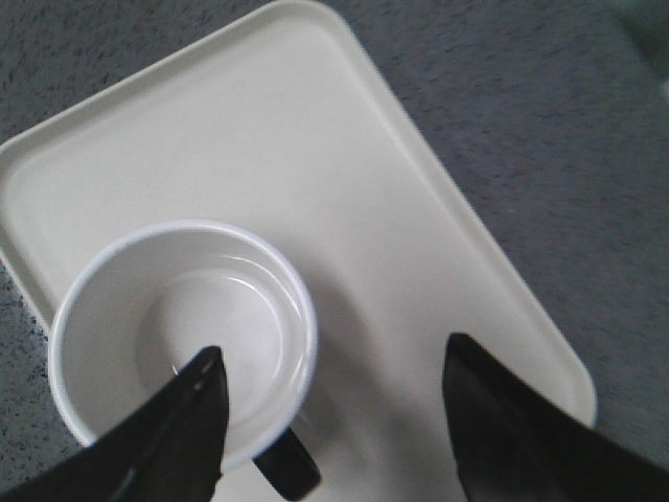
[request] Camera-to-pixel (345, 95) range? Report lengths in inches. Number only.
[reply] 11.9
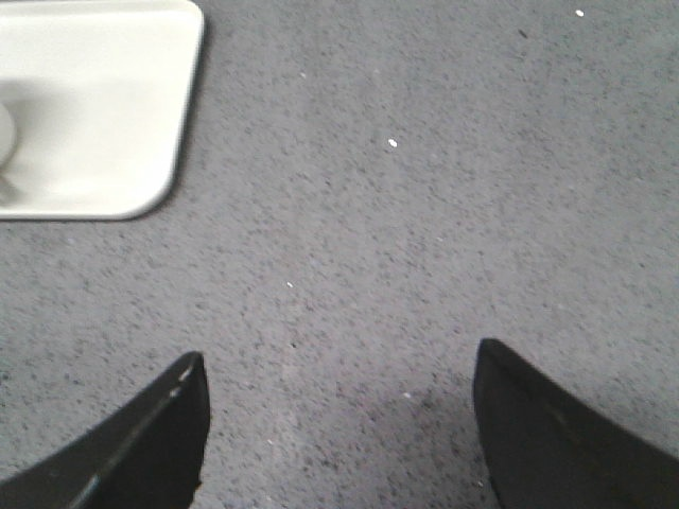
[request] Camera-to-pixel (166, 310) range? Report lengths in inches. Number only.
[reply] 12.7
